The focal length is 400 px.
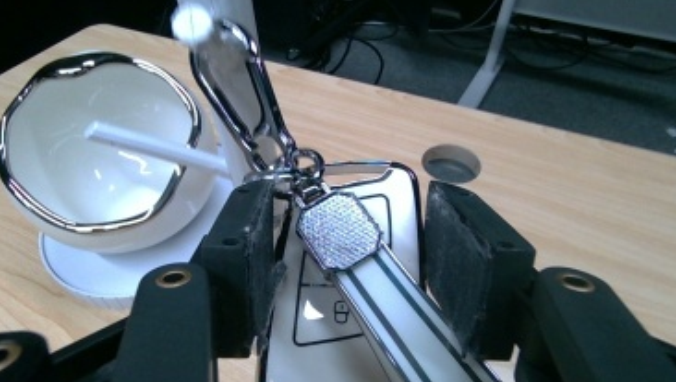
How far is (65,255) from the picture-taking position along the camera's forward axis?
0.920ft

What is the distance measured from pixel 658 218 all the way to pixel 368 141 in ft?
0.761

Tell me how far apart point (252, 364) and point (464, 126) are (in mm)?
282

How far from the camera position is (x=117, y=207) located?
0.299m

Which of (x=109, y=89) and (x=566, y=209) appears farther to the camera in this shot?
(x=566, y=209)

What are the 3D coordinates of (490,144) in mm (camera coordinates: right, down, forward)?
(137, -42, 371)

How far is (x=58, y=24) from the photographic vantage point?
1.062 metres

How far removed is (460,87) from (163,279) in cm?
162.8

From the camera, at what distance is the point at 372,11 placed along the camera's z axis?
188.4 centimetres

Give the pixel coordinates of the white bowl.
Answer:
(98, 154)

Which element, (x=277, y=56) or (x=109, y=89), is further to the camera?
(x=277, y=56)

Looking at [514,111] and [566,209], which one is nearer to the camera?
[566,209]

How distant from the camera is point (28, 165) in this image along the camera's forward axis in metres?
0.249

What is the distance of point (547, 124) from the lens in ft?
4.620

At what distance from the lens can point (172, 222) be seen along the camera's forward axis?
25.7cm

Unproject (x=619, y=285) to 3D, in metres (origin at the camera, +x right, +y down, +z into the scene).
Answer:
(0.187, 0.063, 0.275)

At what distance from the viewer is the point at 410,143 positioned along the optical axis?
37.4cm

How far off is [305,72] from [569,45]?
1718mm

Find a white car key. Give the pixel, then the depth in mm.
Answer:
[333, 347], 103 mm
